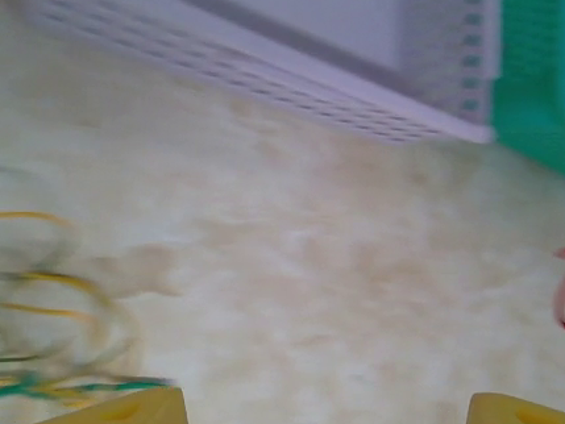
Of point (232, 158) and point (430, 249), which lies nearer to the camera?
point (232, 158)
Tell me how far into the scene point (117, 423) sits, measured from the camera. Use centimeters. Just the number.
7.8
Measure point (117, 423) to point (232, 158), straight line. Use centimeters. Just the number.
23.0
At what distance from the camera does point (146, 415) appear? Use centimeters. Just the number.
8.0
